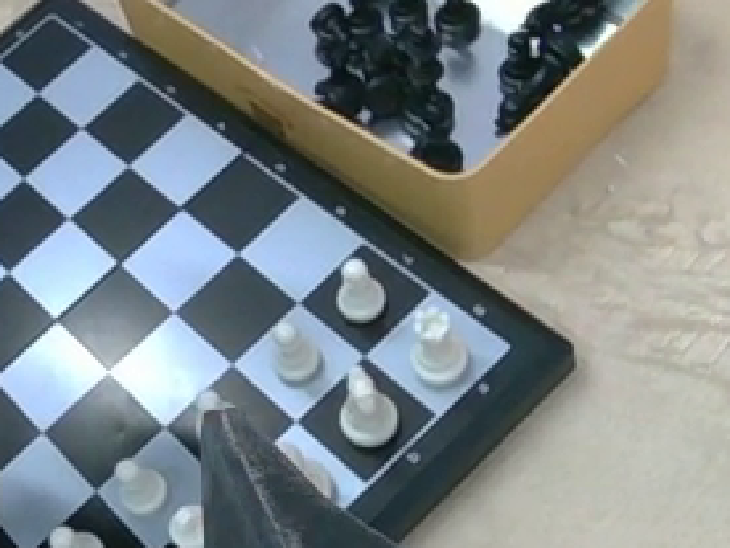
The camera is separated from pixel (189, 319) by 15.9 in.
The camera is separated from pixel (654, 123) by 17.3 in.
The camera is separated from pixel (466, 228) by 15.8 in.
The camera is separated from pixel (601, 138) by 17.1 in.
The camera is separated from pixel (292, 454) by 14.3 in.
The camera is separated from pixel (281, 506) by 4.2 in.
